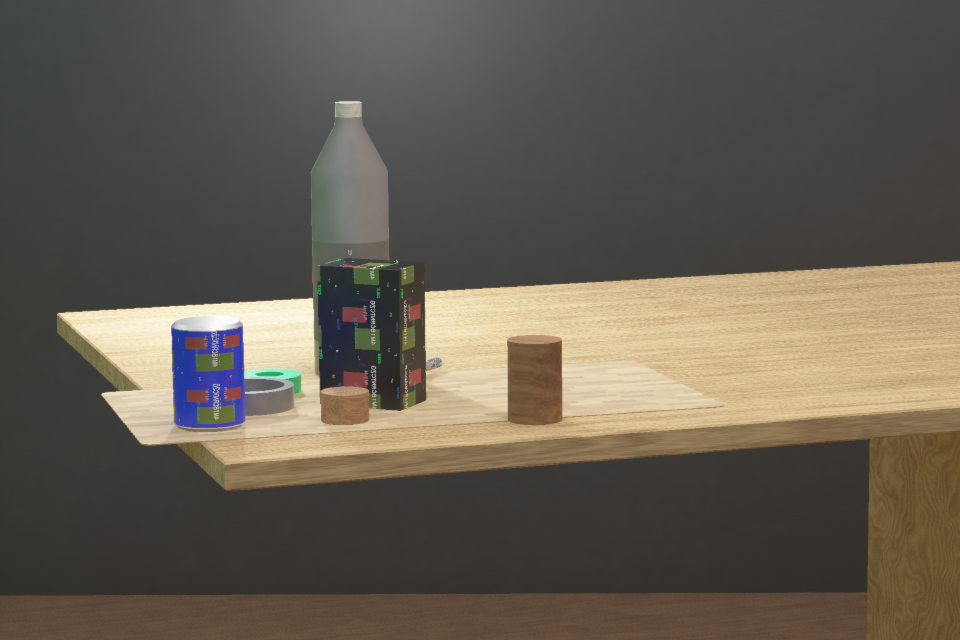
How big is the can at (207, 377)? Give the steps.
Physical size ≈ 11.8 cm
Edge pixels: (206, 316), (209, 431)
Apparent size = √((209 − 206)² + (431 − 316)²) = 115 px
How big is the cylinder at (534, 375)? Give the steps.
Physical size ≈ 9.2 cm
Edge pixels: (534, 335), (534, 424)
Apparent size = 424 − 335 = 89 px
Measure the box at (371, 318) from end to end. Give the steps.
Physical size ≈ 15.9 cm
Edge pixels: (370, 259), (373, 408)
Apparent size = √((373 − 370)² + (408 − 259)²) = 149 px
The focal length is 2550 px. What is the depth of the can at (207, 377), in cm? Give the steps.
Depth = focal length × physical size ÷ apparent size = 2550 × 11.8 ÷ 115 = 261.7 cm
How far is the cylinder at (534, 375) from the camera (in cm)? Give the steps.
Depth = focal length × physical size ÷ apparent size = 2550 × 9.2 ÷ 89 = 263.6 cm
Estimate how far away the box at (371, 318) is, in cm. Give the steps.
Depth = focal length × physical size ÷ apparent size = 2550 × 15.9 ÷ 149 = 272.1 cm
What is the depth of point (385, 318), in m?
2.708
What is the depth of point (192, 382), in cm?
260.5
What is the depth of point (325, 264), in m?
2.737
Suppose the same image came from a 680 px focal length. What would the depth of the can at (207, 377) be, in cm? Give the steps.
Depth = focal length × physical size ÷ apparent size = 680 × 11.8 ÷ 115 = 69.8 cm
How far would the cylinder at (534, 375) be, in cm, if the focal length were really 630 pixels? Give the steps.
Depth = focal length × physical size ÷ apparent size = 630 × 9.2 ÷ 89 = 65.1 cm
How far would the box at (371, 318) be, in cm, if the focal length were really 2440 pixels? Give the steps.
Depth = focal length × physical size ÷ apparent size = 2440 × 15.9 ÷ 149 = 260.4 cm
